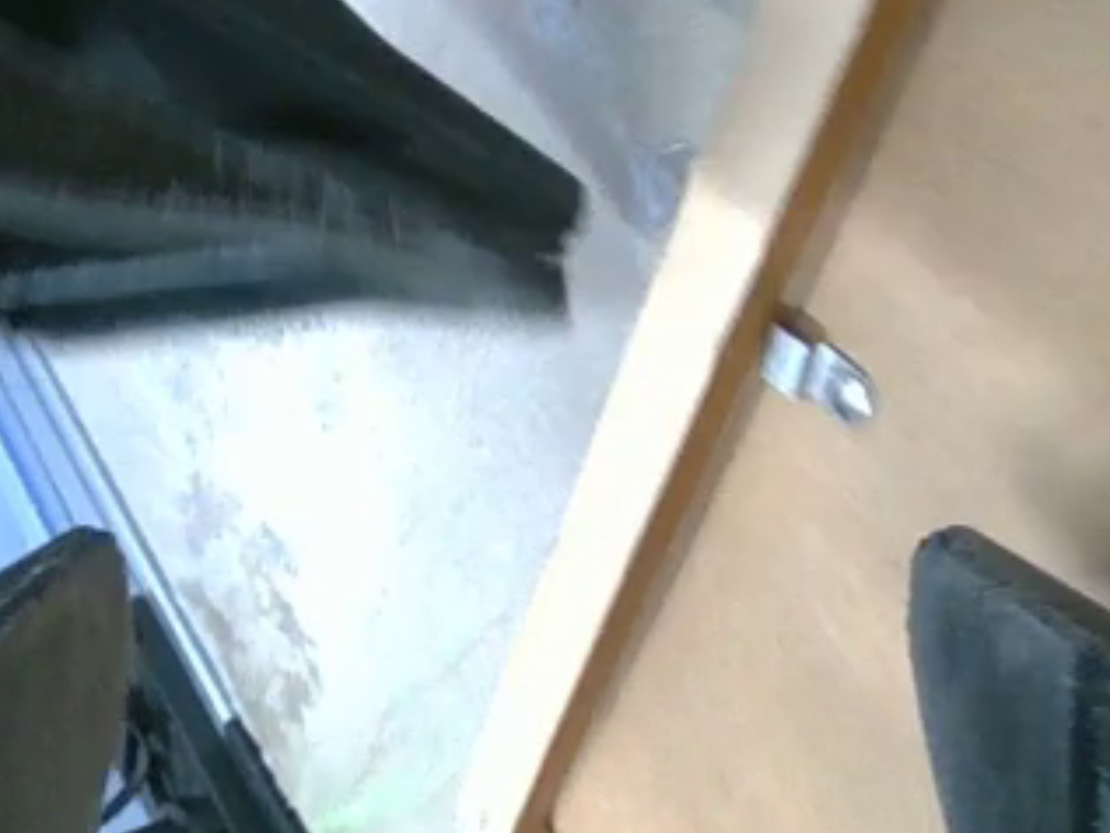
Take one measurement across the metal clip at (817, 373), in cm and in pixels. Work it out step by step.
Real size: about 1.6 cm
Edges: (763, 348), (878, 402)
Size in the image = sqrt((878 - 763)^2 + (402 - 348)^2) = 127 px
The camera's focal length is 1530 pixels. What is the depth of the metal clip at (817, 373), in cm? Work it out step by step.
Depth = focal length * real size / size in the image = 1530 * 1.6 / 127 = 19.3 cm
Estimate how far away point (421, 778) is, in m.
0.333
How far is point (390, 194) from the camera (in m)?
0.205
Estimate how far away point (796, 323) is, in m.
0.182
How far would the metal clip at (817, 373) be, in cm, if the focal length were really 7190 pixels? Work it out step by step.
Depth = focal length * real size / size in the image = 7190 * 1.6 / 127 = 90.6 cm
